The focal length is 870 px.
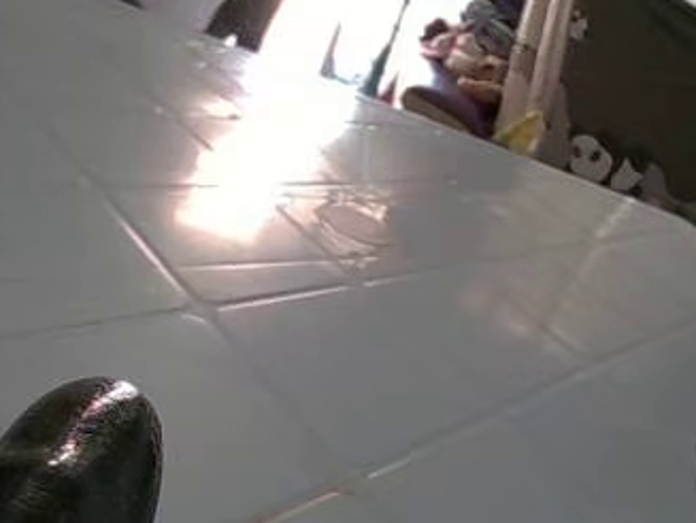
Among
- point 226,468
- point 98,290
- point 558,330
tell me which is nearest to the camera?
point 226,468

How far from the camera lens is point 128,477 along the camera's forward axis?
0.088 metres

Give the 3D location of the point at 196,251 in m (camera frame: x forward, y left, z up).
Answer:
(0.431, 0.074, 0.004)

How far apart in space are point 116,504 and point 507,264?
52.0 centimetres

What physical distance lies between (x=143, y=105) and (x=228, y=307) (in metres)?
0.270

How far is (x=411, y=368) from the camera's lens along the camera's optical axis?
0.397 meters

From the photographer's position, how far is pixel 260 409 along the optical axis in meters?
0.326

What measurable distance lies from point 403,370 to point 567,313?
187mm

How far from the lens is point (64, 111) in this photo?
54.2 centimetres

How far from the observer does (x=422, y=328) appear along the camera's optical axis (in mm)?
444

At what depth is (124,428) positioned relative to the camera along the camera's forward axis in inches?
3.56

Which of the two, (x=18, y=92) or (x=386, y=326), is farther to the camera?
(x=18, y=92)

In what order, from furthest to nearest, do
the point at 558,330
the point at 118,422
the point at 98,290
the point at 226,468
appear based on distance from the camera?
the point at 558,330
the point at 98,290
the point at 226,468
the point at 118,422

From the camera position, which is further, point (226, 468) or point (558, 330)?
point (558, 330)

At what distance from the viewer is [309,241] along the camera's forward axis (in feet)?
1.625

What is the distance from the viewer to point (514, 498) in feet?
1.082

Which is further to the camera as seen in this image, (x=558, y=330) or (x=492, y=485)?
(x=558, y=330)

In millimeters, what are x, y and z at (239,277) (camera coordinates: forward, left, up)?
(420, 52, -8)

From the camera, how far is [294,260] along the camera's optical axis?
463mm

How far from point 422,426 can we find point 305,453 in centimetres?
6.5

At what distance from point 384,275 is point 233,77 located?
343 mm

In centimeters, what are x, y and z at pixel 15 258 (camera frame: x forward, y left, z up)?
(36.4, 13.7, 0.1)

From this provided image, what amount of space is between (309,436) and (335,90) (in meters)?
0.575
